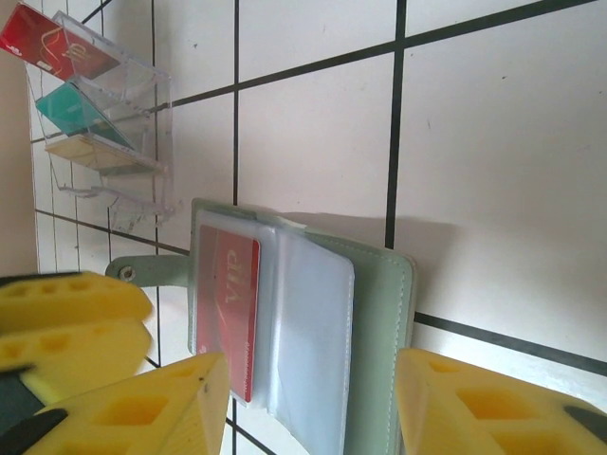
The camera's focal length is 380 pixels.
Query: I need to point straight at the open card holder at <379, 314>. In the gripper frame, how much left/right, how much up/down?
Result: 0.028 m right, 0.022 m down.
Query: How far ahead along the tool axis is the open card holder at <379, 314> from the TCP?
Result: 0.049 m.
